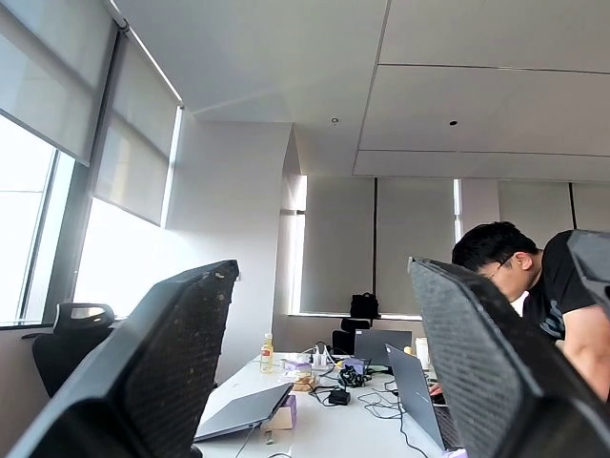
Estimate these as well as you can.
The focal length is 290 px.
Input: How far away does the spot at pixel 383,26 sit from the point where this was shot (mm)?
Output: 1675 millimeters.
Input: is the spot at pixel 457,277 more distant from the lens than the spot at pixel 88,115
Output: No.
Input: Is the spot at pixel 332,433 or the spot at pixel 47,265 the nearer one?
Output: The spot at pixel 332,433.
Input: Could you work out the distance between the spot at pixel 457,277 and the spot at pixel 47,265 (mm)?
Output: 1989 millimeters.
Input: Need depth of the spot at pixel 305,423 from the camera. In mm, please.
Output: 886 millimeters.
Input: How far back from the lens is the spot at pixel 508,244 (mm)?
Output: 963 millimeters.
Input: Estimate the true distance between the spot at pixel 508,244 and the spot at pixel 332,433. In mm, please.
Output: 813 millimeters.
